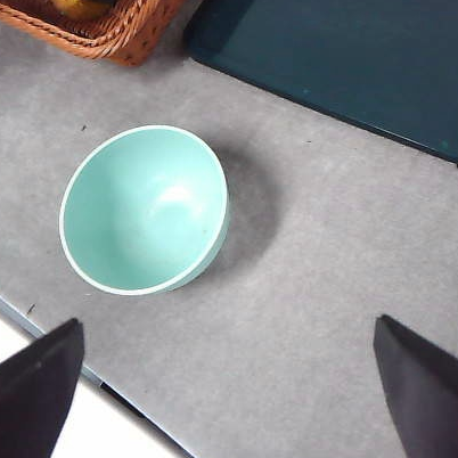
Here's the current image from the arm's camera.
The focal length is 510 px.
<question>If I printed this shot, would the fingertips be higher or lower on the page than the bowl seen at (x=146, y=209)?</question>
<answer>lower</answer>
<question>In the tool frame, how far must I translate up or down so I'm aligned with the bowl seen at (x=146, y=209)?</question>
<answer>0.069 meters down</answer>
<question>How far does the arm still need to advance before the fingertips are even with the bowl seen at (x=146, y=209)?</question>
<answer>0.262 meters</answer>
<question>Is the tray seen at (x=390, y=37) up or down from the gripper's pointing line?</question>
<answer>up</answer>
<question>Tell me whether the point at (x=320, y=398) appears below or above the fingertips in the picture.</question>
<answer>below</answer>
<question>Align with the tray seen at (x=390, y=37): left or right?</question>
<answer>right</answer>
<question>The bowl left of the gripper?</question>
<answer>yes</answer>
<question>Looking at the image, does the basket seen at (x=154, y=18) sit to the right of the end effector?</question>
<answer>no</answer>
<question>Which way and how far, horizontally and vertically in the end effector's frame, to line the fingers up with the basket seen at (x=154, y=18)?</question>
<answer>0.061 meters to the left, 0.066 meters up</answer>
